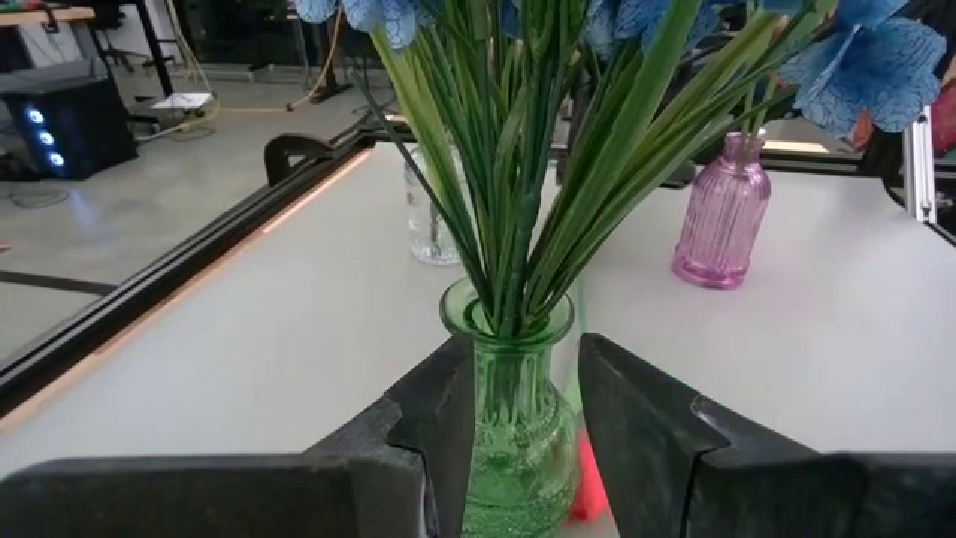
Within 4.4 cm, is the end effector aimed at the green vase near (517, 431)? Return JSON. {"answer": false}
